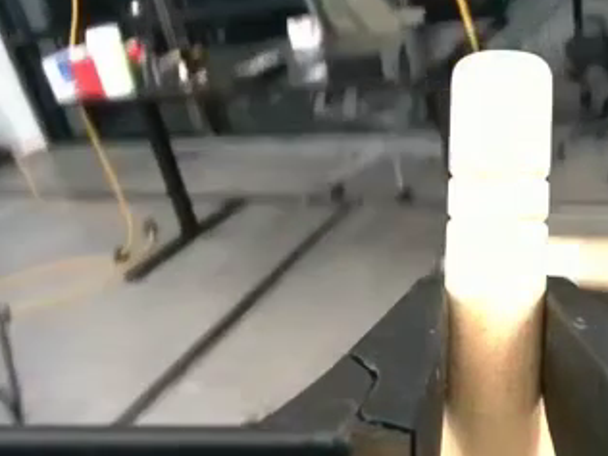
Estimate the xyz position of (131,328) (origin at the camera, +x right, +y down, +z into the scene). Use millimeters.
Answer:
(-601, 358, 2437)

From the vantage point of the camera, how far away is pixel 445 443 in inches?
3.94

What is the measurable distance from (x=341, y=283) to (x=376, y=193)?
2.484 ft

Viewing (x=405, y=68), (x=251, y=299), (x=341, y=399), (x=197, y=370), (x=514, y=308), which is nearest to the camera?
(x=341, y=399)

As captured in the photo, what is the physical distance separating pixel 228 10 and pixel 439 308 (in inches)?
163.36

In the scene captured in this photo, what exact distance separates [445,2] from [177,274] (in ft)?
6.565

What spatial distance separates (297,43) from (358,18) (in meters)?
0.478

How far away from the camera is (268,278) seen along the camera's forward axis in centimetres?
252.3

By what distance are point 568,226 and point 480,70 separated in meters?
2.382

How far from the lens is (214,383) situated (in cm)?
201.2

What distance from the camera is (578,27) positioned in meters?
3.095

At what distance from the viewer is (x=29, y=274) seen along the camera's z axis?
3082 mm

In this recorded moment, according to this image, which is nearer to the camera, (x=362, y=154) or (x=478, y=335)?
(x=478, y=335)

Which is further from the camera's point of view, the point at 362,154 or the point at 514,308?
the point at 362,154

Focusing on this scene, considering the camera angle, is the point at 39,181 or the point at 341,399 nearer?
the point at 341,399

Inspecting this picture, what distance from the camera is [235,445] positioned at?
0.122 feet

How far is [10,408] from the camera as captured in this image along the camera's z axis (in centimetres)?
215.1

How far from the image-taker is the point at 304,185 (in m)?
3.294

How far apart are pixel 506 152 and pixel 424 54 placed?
1906 millimetres

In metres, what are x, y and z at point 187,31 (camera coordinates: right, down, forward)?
(-0.727, -1.268, 4.174)

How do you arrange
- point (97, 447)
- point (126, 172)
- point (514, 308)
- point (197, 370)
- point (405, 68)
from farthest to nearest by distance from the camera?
point (126, 172), point (197, 370), point (405, 68), point (514, 308), point (97, 447)

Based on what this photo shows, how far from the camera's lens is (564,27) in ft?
10.354

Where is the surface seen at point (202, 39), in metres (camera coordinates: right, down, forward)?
(-0.625, -1.209, 4.131)
